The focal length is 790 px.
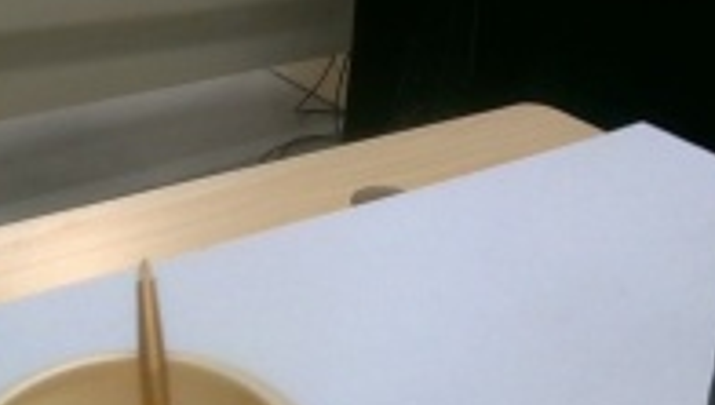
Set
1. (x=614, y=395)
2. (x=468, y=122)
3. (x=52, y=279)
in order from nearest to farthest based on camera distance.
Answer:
(x=614, y=395) < (x=52, y=279) < (x=468, y=122)

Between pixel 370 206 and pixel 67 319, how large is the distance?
20.3cm

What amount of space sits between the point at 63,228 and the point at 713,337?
1.184 ft

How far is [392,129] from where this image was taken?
1.640 metres

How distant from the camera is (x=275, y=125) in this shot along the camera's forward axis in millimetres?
2121

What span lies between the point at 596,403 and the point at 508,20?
1243 mm

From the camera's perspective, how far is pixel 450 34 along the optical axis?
1577 mm

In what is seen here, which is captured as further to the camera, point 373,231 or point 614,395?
point 373,231

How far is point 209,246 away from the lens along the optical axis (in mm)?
463

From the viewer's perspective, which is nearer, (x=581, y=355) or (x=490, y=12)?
(x=581, y=355)

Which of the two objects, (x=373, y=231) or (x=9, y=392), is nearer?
(x=9, y=392)

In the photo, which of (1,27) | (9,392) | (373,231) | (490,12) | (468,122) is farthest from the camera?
(490,12)

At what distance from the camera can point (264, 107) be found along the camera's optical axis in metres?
2.184

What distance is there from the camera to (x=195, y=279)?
39.9 centimetres

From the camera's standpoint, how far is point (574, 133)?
0.687 metres

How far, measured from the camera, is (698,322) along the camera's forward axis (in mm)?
431

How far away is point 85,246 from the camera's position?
445mm

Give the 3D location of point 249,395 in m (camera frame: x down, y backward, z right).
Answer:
(0.050, -0.200, -0.028)

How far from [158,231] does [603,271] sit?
258 mm

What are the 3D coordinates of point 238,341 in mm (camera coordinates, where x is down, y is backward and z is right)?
(65, -363, -56)

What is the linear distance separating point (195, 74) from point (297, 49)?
28.6 centimetres

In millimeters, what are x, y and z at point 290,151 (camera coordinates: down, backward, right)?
(-132, -2061, -181)

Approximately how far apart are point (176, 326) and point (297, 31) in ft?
5.170
